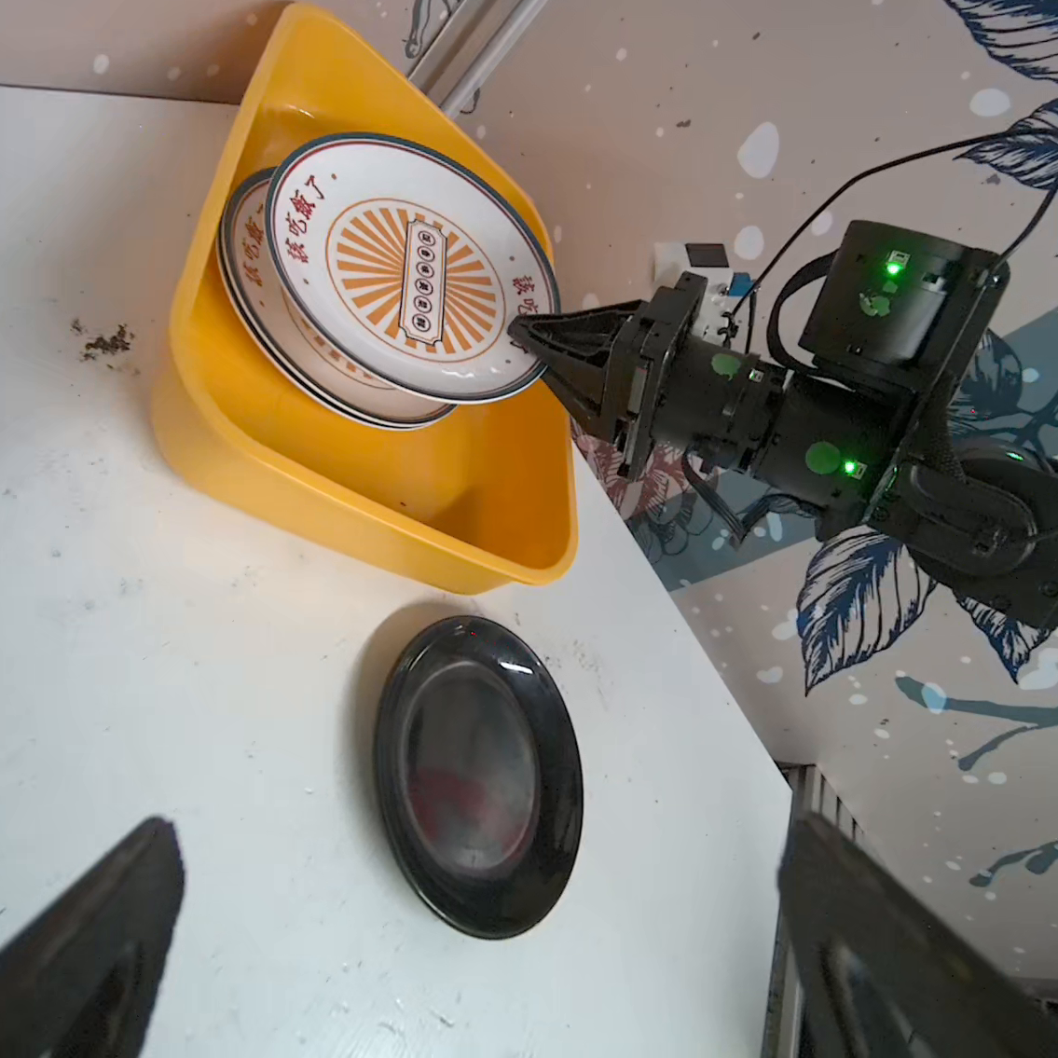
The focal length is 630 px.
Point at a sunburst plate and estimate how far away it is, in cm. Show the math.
Pixel: (410, 267)
Edges: (270, 196), (513, 318)
Apparent span = √((513 - 270)² + (318 - 196)²) = 272 px
Actual span ≈ 15.2 cm
Distance from the camera = focal length × actual span / apparent span = 630 × 15.2 / 272 = 35.2 cm
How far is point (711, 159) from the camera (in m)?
0.494
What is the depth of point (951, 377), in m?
0.267
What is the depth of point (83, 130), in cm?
34.5
